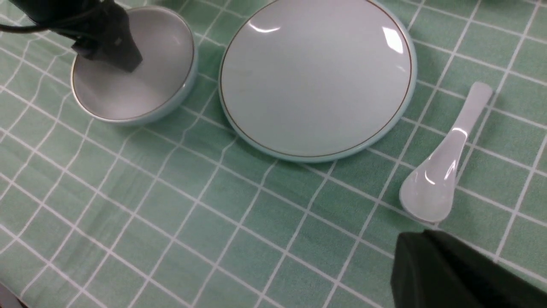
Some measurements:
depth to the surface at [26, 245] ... 37 cm
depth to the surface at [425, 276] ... 9 cm
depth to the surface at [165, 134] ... 39 cm
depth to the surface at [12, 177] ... 40 cm
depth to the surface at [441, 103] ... 35 cm
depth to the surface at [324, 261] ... 32 cm
